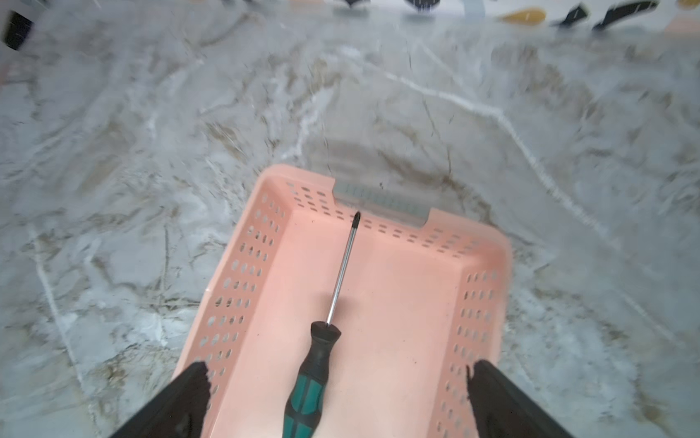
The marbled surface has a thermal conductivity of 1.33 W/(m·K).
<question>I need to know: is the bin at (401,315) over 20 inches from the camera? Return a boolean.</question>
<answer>false</answer>
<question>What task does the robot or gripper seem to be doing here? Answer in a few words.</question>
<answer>Picking or placing a screwdriver</answer>
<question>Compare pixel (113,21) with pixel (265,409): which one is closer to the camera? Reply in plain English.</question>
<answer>Pixel (265,409), I think.</answer>
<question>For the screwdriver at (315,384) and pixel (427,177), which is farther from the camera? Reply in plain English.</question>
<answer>That's pixel (427,177).</answer>
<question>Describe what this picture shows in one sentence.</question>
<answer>A screwdriver with a black and green handle lies in a pale pink plastic basket on a grey marbled surface, with two dark gripper fingers at the bottom edge.</answer>
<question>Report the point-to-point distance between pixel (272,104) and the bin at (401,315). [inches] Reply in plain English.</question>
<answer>Straight line: 11.1 inches.</answer>
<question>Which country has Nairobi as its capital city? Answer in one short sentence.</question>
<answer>Nairobi is the capital of Kenya.</answer>
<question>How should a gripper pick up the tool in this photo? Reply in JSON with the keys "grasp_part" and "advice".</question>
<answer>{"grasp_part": "handle", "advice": "Close the fingers across the handle and lift straight up, keeping clear of the container's sides."}</answer>
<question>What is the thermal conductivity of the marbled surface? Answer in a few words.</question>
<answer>1.33 W/(m·K)</answer>
